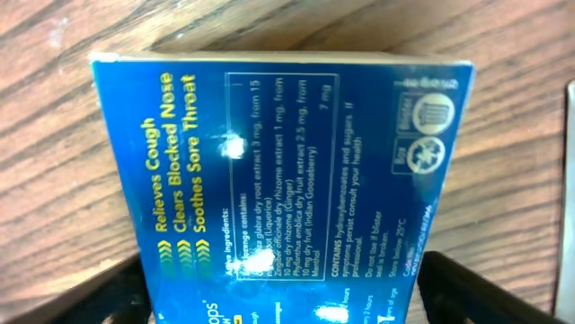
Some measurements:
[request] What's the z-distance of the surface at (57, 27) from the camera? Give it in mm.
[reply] 85 millimetres
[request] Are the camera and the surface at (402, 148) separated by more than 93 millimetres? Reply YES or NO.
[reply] NO
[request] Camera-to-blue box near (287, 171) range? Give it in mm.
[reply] 68 millimetres
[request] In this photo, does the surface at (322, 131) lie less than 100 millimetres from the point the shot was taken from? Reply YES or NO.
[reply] YES
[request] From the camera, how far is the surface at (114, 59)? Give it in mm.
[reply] 61 millimetres
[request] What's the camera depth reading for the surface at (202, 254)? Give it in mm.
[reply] 77 millimetres
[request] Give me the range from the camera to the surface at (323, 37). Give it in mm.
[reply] 85 millimetres
